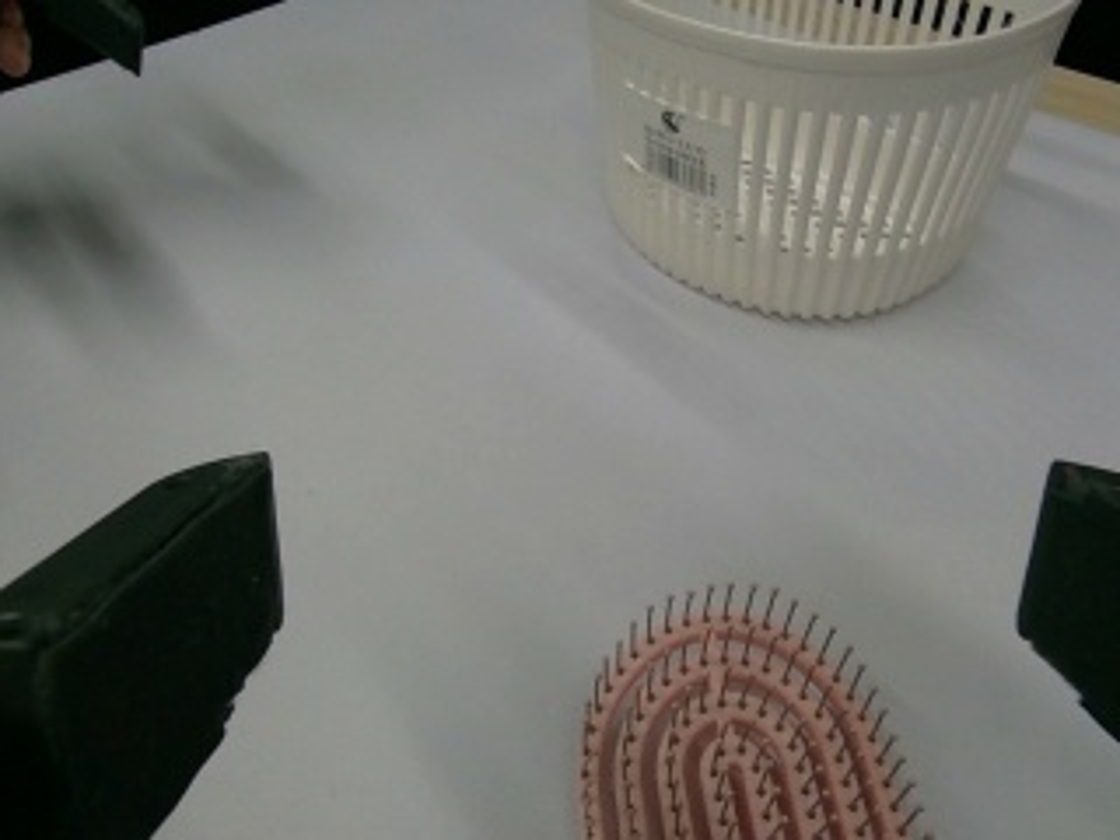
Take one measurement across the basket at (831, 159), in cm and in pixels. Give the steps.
Real size ≈ 13.6 cm
Opposite edges: (603, 159), (1009, 159)
Size in pixels = 1009 − 603 = 406 px
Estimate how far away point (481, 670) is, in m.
0.200
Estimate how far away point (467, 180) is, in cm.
35.9
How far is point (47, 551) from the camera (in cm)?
23.8
